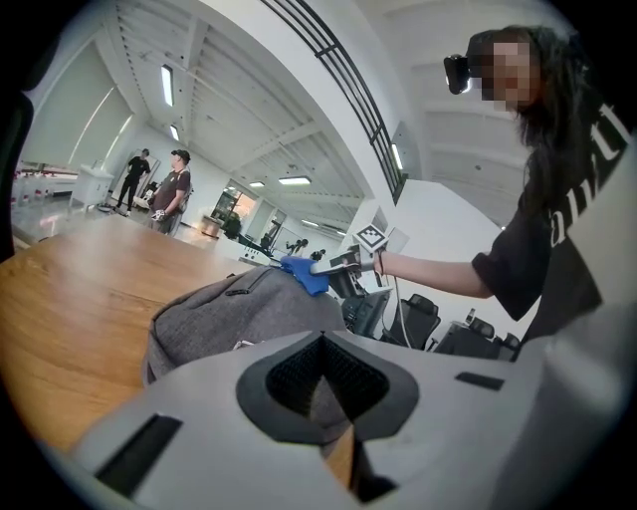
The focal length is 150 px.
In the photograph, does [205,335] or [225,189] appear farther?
[225,189]

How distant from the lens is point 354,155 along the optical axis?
1817 mm

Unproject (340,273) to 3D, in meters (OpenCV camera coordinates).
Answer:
(0.046, 0.040, 0.344)

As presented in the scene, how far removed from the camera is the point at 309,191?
12.830 feet

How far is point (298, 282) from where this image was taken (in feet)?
1.062

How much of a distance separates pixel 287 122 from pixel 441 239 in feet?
11.076

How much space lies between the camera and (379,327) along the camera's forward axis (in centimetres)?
235.4

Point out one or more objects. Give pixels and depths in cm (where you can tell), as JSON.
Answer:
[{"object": "cloth", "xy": [305, 273], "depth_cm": 33.4}, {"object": "counter", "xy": [71, 290]}, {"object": "backpack", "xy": [239, 309], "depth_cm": 18.6}]

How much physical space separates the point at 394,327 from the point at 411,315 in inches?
10.54

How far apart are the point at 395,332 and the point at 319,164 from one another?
3.000 metres

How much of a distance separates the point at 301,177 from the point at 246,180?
2.983m

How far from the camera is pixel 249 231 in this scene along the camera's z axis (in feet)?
15.585

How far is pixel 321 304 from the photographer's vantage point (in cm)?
31.0

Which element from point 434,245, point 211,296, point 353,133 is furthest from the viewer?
point 434,245

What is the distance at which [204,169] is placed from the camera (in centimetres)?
381.9

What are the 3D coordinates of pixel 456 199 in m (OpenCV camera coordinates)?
(2.835, -1.183, 2.416)

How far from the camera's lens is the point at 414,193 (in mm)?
2986

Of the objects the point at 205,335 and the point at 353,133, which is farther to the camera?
the point at 353,133
